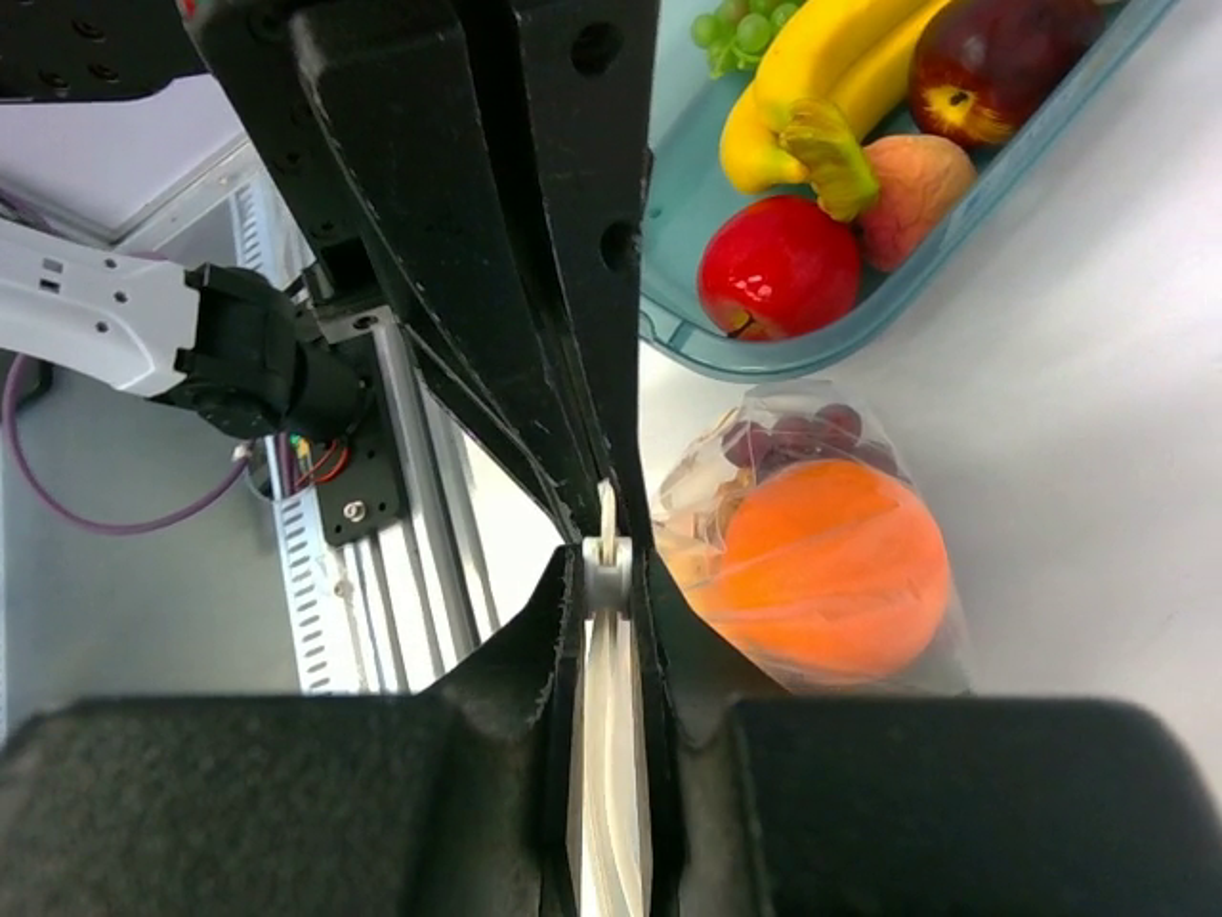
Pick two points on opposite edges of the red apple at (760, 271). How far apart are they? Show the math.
Actual size ~ 8.0 cm
Endpoints: (697, 284), (858, 252)
Size in the image = sqrt((858 - 697)**2 + (284 - 252)**2) = 164 px
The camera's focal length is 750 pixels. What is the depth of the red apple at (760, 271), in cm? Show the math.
Distance = focal length * actual size / size in the image = 750 * 8.0 / 164 = 36.6 cm
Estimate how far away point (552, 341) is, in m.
0.139
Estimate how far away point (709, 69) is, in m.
0.448
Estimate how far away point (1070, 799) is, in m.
0.032
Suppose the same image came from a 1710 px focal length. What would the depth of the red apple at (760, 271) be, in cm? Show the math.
Distance = focal length * actual size / size in the image = 1710 * 8.0 / 164 = 83.4 cm
